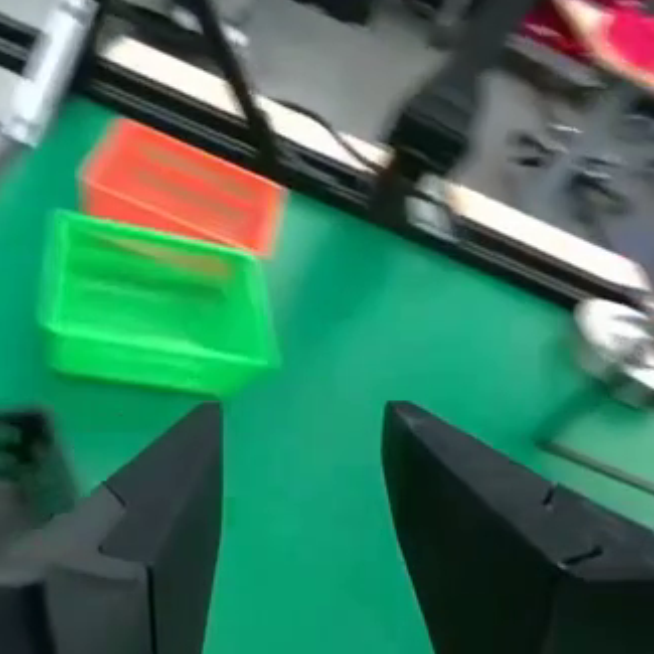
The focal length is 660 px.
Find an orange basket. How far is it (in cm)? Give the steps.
Position in the image: (161, 188)
Endpoints: (89, 163), (283, 209)
Size in pixels = √((283 - 89)² + (209 - 163)²) = 199 px
True size ≈ 16.7 cm
Distance = focal length · true size / size in pixels = 660 · 16.7 / 199 = 55.4 cm
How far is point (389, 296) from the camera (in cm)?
63.5
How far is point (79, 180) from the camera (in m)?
0.592
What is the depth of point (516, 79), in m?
4.210
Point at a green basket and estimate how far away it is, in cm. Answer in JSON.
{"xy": [157, 308], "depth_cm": 51.1}
